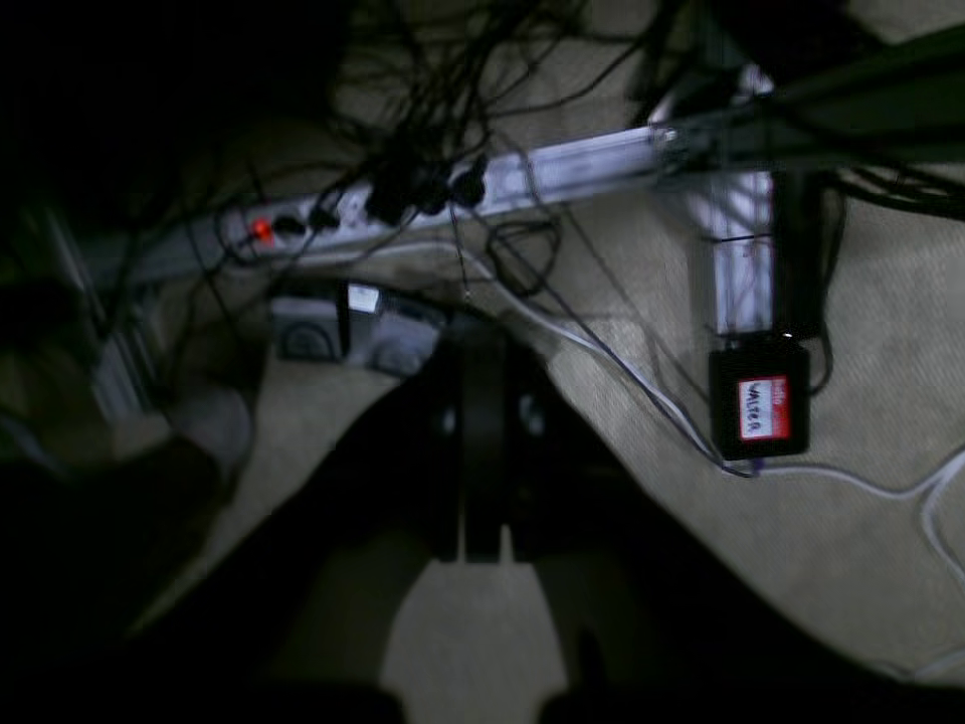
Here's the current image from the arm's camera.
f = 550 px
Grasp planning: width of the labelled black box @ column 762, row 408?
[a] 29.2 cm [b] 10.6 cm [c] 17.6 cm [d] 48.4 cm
b
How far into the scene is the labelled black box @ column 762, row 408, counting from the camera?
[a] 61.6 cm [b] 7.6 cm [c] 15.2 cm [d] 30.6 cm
a
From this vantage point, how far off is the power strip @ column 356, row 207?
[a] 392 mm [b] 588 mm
b
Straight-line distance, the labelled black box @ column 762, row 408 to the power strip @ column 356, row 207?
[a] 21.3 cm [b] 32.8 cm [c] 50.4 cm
c
